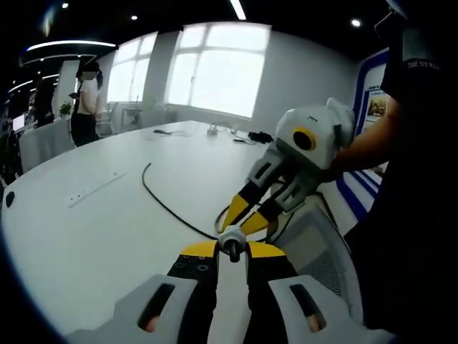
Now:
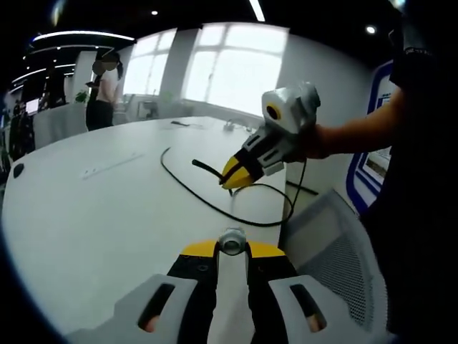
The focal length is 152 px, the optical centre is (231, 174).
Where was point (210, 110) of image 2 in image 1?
[193, 114]
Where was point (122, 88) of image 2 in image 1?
[106, 96]
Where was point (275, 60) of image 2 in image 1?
[258, 58]
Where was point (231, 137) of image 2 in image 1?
[215, 142]
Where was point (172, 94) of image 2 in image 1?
[155, 100]
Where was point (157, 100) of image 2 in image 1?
[140, 107]
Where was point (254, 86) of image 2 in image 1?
[237, 86]
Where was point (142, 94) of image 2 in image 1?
[126, 102]
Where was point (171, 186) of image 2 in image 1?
[154, 208]
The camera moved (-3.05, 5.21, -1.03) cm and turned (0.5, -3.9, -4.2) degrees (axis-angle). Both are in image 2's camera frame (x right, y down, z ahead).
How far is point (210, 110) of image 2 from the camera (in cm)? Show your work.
Match in image 1: (193, 114)
Lens distortion: small
With the camera's turn undone = (193, 114) rotated by (-0.5, 3.9, 4.2) degrees = (208, 114)
Shift in y = 114 - 110 = 4 px, too small to triangulate
Depth: about 258.7 cm
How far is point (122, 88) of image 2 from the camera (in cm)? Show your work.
Match in image 1: (106, 96)
Lens distortion: too large to triangulate
Depth: about 294.4 cm
